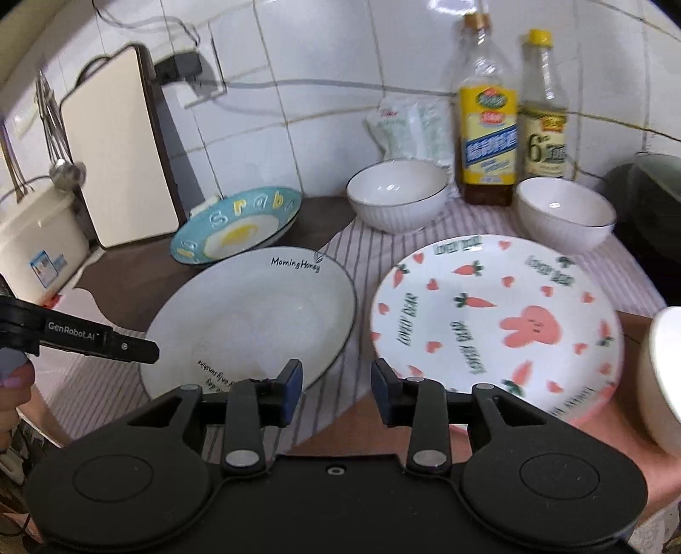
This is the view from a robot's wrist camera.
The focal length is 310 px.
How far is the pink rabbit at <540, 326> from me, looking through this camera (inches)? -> 9 in from the camera.
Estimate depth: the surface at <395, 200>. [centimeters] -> 39 cm or so.
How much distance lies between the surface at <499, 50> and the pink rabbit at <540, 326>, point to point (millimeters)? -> Around 366 mm.
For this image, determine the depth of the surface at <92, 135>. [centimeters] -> The depth is 41 cm.
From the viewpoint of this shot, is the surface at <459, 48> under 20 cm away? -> Nope
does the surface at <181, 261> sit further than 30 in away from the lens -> Nope
